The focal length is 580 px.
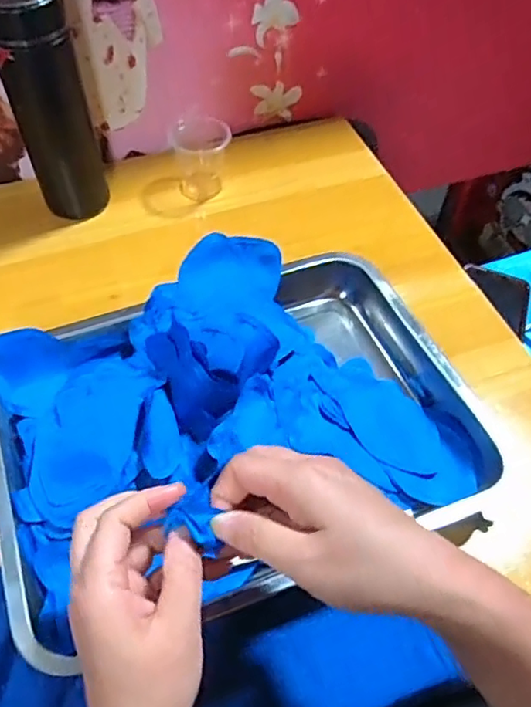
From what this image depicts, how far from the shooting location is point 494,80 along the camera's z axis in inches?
48.21

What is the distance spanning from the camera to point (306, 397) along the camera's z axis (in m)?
0.463

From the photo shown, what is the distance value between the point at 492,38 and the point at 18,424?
1.213 meters

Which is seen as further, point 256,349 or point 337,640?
point 256,349

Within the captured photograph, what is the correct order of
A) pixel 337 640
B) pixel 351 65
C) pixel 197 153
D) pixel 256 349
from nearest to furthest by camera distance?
1. pixel 337 640
2. pixel 256 349
3. pixel 197 153
4. pixel 351 65

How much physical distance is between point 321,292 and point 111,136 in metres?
0.338

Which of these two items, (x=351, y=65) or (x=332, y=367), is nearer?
(x=332, y=367)

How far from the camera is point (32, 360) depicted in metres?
0.475

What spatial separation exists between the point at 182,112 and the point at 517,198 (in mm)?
824

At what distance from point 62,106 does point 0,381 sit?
0.956ft

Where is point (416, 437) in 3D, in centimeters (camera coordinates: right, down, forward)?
(12.2, 6.8, 47.3)

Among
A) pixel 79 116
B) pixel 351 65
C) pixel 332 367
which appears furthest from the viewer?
pixel 351 65

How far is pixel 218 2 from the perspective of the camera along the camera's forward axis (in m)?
0.658

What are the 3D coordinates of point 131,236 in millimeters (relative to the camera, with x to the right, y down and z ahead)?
(-150, -131, 652)

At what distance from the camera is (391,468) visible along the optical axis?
446 millimetres

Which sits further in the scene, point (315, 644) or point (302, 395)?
point (302, 395)

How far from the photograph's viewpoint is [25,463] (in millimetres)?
437

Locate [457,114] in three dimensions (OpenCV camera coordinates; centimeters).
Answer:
(41.6, -51.7, 128.6)

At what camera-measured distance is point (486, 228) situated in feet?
4.411

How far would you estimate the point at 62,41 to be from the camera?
1.752ft

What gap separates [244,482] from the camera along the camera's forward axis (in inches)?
11.43

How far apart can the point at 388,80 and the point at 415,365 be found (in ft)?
3.570

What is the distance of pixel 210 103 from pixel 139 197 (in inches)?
6.33
